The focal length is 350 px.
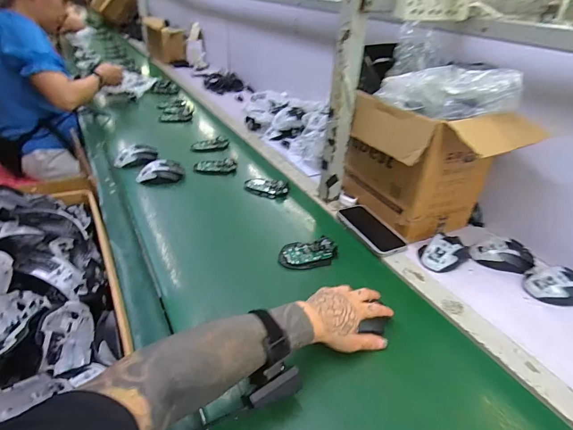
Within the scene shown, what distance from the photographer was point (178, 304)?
56.3 cm

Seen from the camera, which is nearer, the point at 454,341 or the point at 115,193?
the point at 454,341

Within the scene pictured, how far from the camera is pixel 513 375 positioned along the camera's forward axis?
0.493 meters

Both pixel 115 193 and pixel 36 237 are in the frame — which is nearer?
pixel 36 237

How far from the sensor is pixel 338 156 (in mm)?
774

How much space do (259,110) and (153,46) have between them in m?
1.305

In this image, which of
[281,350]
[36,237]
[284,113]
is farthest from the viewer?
[284,113]

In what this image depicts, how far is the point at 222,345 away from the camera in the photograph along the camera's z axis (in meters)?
0.342

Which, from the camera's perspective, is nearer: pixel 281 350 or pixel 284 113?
pixel 281 350

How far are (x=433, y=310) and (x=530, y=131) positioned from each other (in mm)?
340

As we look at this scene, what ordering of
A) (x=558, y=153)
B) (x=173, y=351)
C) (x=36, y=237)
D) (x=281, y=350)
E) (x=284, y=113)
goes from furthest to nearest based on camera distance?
(x=284, y=113)
(x=558, y=153)
(x=36, y=237)
(x=281, y=350)
(x=173, y=351)

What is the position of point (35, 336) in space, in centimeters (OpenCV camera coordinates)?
(-32.7, 15.8, 45.4)

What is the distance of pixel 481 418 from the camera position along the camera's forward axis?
17.21 inches

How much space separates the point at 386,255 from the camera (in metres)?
0.692

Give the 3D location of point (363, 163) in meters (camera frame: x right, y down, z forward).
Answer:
(0.170, -0.115, 0.769)

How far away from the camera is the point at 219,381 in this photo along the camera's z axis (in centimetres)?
33.9

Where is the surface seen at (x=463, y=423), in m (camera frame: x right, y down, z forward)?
(0.221, 0.260, 0.434)

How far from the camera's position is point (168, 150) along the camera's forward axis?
1034mm

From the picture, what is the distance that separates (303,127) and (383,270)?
0.634m

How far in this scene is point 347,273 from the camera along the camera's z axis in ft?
2.144

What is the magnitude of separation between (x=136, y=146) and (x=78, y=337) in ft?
1.949

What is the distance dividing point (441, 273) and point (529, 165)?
29.9 cm

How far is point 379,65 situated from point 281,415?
68.5cm
